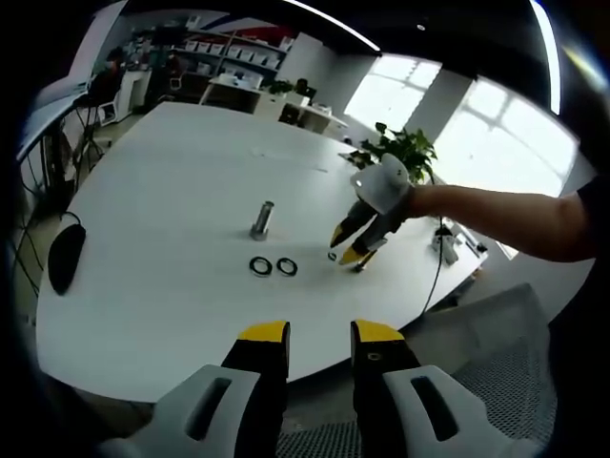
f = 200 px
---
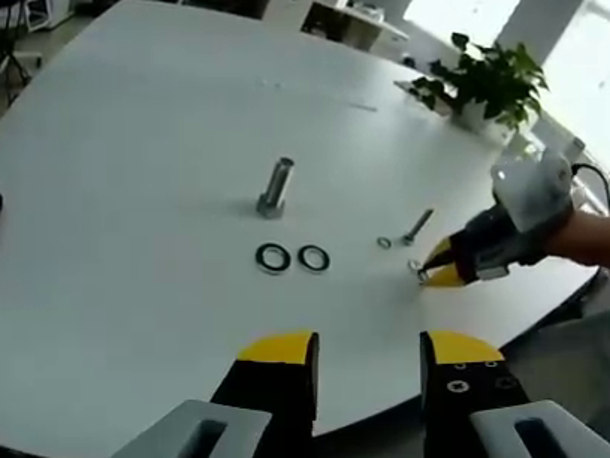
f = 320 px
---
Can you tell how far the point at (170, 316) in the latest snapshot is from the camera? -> 24 centimetres.
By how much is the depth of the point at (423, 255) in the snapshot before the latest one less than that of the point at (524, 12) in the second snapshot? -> 148 centimetres.
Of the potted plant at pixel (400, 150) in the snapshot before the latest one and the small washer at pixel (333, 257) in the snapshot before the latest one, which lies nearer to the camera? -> The small washer.
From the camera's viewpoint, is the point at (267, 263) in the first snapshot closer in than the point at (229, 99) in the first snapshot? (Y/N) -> Y.
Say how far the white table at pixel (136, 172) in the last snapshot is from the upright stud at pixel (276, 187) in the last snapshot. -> 17 centimetres.
